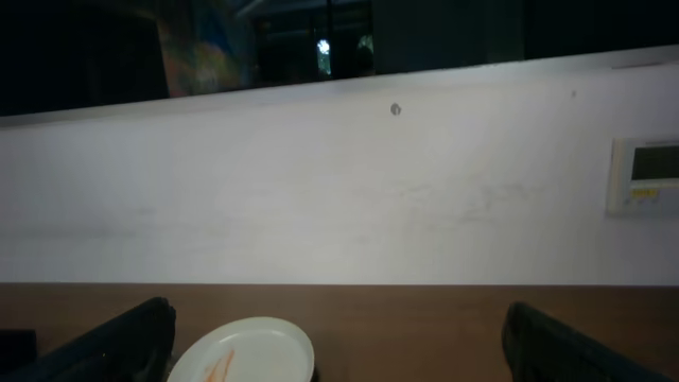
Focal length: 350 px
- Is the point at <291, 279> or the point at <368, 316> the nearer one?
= point at <368, 316>
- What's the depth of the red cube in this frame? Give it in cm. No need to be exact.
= No red cube visible.
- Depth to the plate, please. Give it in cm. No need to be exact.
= 49
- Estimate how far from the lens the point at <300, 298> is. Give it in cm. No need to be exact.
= 66
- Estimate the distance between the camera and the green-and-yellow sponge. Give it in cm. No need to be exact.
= Green-and-yellow sponge not visible.
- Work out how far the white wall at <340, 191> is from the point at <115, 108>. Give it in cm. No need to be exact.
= 47
